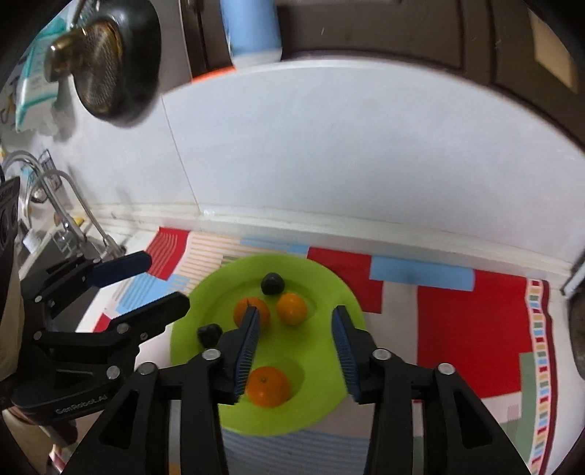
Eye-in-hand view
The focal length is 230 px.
Tell me the distance from the viewpoint to the point at x=233, y=145.
Answer: Approximately 24.3 cm.
Estimate the depth separation of the point at x=468, y=359 relative to the point at x=370, y=351.
Answer: Depth difference is 10.6 cm.
What is the depth value of the point at x=297, y=383?
Answer: Roughly 19.5 cm.
What is the distance between the camera and the point at x=231, y=223?
Answer: 32.4 cm from the camera.
